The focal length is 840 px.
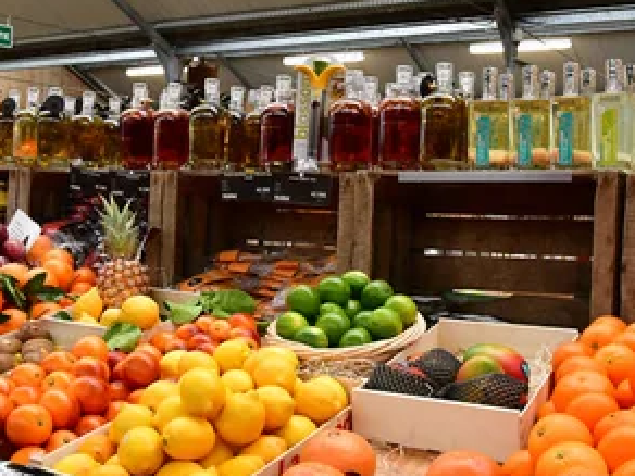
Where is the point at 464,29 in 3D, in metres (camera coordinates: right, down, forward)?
(1.72, -2.46, 9.83)

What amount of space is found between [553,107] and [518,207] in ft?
1.11

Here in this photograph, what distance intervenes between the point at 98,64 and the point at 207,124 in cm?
1120

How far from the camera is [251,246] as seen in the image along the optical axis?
2.86 m

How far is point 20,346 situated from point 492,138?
1353 millimetres

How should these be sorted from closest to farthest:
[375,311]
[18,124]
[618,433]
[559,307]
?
1. [618,433]
2. [375,311]
3. [559,307]
4. [18,124]

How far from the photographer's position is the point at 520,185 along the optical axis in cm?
238

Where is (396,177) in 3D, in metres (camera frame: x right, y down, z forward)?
(0.21, -0.17, 2.27)

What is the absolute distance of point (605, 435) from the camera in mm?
1344

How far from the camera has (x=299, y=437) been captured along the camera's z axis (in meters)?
1.56

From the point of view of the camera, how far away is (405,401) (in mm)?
1615

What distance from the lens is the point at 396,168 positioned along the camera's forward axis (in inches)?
91.6

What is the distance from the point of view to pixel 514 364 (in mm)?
1795

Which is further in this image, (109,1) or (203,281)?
(109,1)

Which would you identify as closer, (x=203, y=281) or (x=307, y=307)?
(x=307, y=307)

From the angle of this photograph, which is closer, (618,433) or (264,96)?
(618,433)

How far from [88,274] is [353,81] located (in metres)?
1.03

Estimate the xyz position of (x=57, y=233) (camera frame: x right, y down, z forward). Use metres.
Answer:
(-0.92, -0.02, 2.90)

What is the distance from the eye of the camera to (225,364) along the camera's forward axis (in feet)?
5.69

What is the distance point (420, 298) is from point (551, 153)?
0.52 m

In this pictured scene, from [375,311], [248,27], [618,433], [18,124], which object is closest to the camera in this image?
[618,433]

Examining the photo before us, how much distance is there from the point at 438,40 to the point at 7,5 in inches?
247

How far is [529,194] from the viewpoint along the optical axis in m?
2.39
